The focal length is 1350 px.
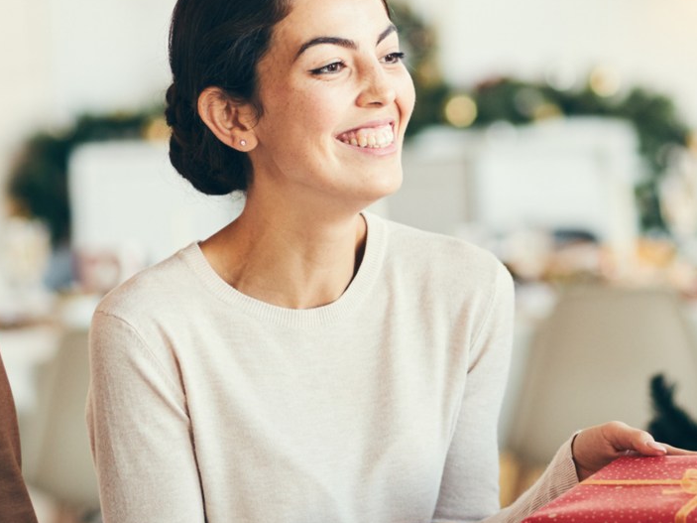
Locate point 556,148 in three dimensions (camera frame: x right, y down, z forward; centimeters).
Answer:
(97, -52, 620)

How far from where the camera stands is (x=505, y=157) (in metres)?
6.22

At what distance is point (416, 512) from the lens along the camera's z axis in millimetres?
1750

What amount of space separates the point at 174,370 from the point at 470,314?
1.29 feet

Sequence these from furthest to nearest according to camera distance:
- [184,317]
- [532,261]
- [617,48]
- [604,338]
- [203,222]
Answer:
[617,48], [203,222], [532,261], [604,338], [184,317]

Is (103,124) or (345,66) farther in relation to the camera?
(103,124)

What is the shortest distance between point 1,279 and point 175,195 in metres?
1.22

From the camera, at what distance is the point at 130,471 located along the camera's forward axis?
164cm

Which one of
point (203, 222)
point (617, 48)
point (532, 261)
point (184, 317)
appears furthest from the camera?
point (617, 48)

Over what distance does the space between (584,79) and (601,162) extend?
63cm

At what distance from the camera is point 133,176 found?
6510 mm

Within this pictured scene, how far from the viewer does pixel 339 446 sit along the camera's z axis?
5.64ft

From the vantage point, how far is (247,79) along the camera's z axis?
174 centimetres

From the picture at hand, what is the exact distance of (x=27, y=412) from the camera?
162 inches

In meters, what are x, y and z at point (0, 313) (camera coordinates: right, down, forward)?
(-1.16, 0.17, 4.55)

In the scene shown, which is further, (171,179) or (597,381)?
(171,179)

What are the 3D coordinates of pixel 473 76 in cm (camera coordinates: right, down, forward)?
(65, -97, 700)

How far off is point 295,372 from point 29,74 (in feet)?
18.4

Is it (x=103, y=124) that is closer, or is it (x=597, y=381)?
(x=597, y=381)

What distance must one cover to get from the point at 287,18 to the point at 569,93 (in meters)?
4.81

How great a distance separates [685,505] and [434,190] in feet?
15.3

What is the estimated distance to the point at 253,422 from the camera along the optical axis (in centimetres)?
168

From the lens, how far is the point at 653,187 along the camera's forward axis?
6.38m
